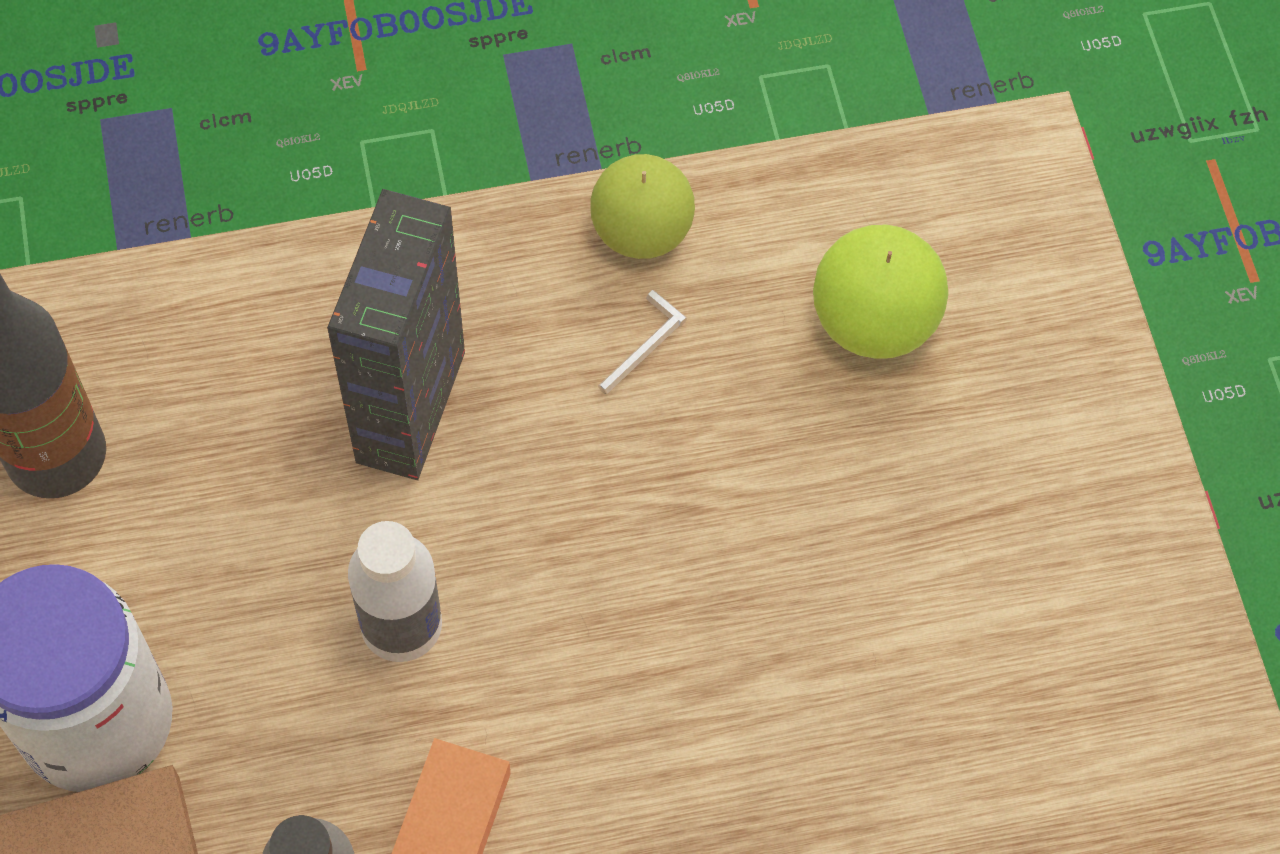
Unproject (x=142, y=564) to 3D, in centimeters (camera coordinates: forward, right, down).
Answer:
(133.9, -28.8, 7.9)

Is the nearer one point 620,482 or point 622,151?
point 620,482

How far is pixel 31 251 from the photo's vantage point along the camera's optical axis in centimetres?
214.6

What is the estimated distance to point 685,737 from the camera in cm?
130.3

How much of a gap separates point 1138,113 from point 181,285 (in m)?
1.142

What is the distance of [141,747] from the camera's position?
4.118 ft

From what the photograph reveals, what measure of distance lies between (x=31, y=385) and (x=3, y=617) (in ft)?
0.431

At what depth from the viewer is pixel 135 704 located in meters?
1.213

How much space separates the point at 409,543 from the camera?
4.018 ft

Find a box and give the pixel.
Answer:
(399, 333)

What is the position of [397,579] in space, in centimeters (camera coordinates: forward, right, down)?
(122.8, -12.8, 8.1)

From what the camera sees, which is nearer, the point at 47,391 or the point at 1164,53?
the point at 47,391

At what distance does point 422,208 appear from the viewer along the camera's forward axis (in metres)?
1.244

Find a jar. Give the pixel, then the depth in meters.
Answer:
[78, 679], 1.165 meters

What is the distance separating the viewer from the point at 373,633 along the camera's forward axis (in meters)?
1.284

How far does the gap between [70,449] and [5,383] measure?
96 mm

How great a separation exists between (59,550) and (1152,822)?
64.1cm

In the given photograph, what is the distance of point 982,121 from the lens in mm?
1482
